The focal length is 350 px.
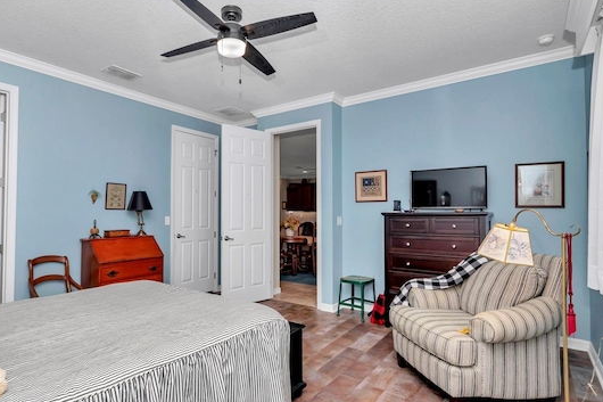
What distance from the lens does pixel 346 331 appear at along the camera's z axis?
3.58 metres

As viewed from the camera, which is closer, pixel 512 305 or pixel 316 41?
pixel 512 305

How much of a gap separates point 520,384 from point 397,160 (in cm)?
253

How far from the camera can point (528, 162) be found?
3.46 meters

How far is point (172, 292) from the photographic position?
2.32 metres

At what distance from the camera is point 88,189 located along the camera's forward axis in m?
3.61

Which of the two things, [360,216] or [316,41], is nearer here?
[316,41]

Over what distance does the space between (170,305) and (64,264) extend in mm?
2117

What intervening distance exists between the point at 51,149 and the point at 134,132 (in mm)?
958

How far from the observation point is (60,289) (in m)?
3.34

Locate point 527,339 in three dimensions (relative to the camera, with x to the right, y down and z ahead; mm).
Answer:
(1353, 836, 2204)

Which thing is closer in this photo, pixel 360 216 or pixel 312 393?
pixel 312 393

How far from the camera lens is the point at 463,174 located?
145 inches

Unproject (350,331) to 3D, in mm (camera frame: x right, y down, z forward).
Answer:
(489, 1317, 3576)

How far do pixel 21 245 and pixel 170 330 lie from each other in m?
2.49

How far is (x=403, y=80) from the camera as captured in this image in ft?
12.8

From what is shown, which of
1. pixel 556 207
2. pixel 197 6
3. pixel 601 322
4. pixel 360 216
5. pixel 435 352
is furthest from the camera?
pixel 360 216

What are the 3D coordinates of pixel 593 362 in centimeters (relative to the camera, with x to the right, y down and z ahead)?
(228, 127, 290)

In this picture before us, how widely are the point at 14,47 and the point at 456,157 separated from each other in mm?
4320

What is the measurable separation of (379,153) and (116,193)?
3.11 meters

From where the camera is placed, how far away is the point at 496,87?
362cm

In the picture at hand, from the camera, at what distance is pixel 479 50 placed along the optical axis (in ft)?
10.6

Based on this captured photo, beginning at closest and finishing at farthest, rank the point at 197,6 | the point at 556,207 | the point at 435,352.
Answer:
the point at 197,6 → the point at 435,352 → the point at 556,207
